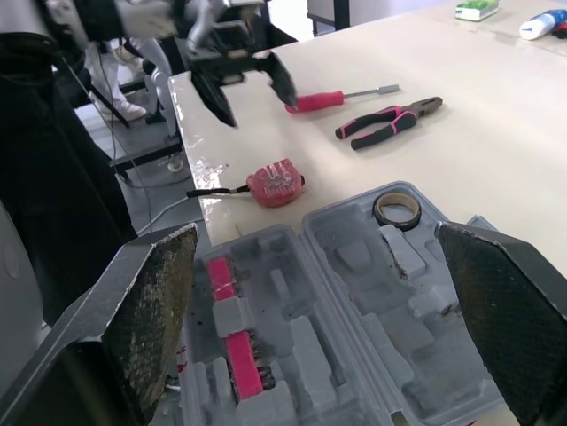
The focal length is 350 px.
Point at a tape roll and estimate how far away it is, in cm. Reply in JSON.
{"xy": [392, 199], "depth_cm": 33.8}
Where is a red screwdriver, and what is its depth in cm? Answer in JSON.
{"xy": [320, 101], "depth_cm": 50.3}
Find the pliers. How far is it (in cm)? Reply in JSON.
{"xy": [404, 117], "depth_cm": 43.6}
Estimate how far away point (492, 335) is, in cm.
7.4
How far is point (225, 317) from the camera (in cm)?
26.7
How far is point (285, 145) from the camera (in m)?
0.467
